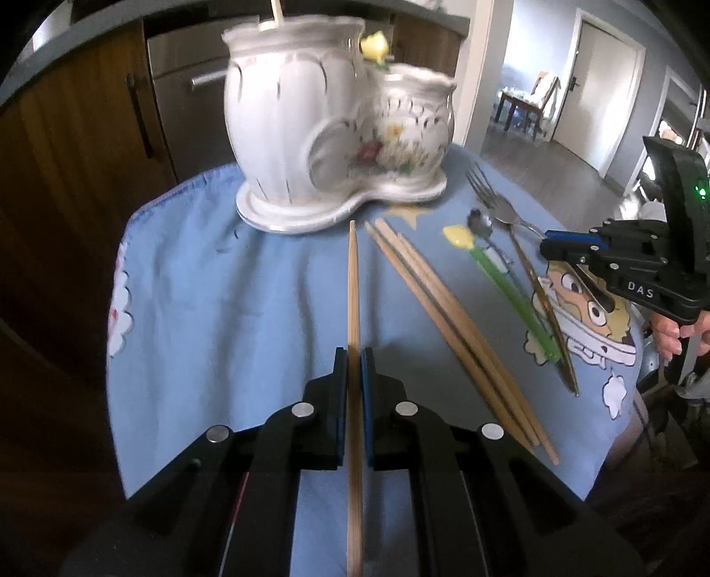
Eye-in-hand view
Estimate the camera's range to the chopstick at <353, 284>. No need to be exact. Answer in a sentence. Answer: That's 165 millimetres.
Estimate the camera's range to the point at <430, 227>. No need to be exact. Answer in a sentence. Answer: That's 218 millimetres.
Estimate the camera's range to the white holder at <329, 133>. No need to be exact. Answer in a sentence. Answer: That's 132 millimetres.
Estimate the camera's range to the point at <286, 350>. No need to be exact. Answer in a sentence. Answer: That's 143 millimetres.
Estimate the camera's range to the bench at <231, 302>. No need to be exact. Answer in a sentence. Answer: That's 156 millimetres.
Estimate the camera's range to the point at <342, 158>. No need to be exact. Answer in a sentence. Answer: That's 152 millimetres.
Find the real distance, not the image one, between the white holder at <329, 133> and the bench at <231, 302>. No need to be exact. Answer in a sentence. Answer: They're about 114 millimetres apart.
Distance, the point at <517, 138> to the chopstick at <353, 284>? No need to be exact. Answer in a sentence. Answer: My estimate is 3002 millimetres.
